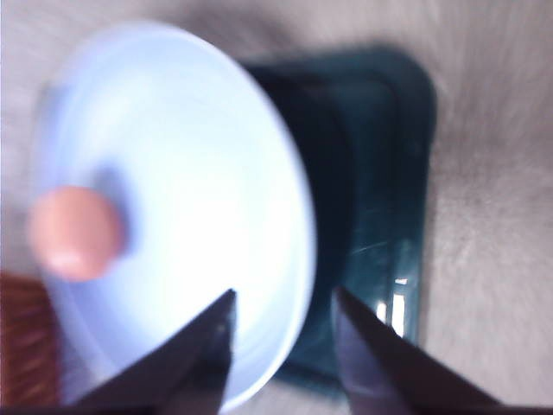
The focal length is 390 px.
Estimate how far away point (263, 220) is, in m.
0.191
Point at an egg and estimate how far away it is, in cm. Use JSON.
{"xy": [73, 229], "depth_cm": 22.0}
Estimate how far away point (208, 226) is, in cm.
21.2
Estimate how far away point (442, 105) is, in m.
0.156
